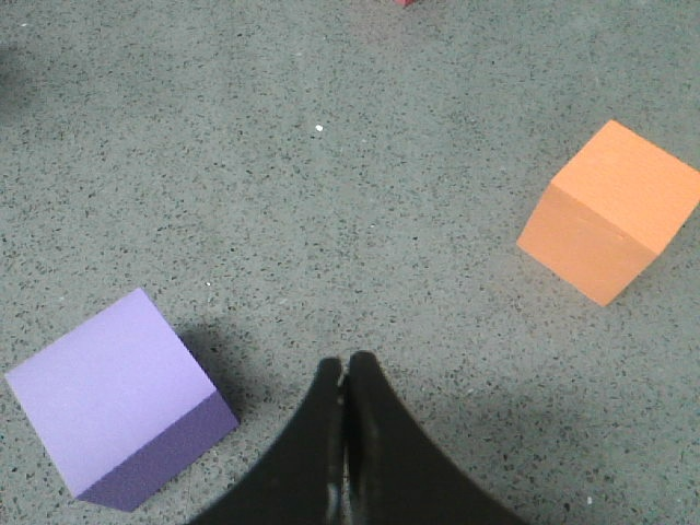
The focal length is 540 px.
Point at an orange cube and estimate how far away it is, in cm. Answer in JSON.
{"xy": [616, 205], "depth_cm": 26.4}
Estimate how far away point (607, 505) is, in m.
0.25
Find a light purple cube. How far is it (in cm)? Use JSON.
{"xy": [123, 407], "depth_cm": 21.1}
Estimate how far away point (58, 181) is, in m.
0.34
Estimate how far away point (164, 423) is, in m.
0.21
